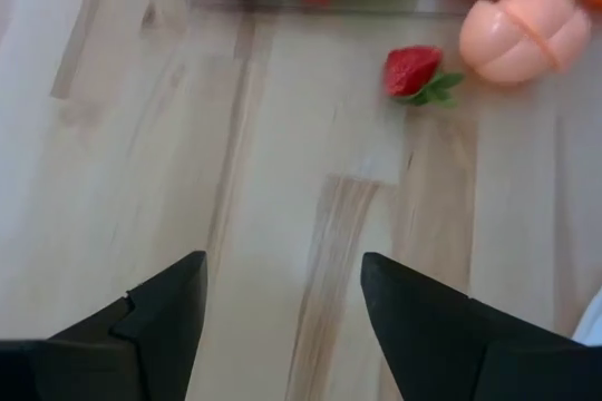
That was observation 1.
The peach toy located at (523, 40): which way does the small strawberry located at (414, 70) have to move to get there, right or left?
right
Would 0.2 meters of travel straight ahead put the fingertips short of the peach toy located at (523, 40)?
no
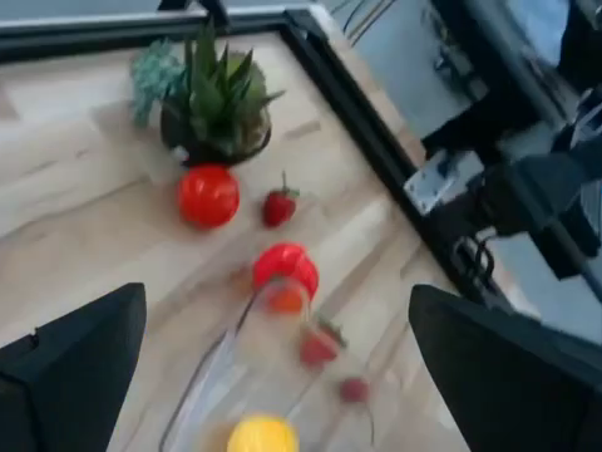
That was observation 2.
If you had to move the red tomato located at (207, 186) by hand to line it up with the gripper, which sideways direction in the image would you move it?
right
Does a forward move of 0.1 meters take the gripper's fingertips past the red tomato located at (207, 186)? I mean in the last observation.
no
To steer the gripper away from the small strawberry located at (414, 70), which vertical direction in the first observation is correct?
down
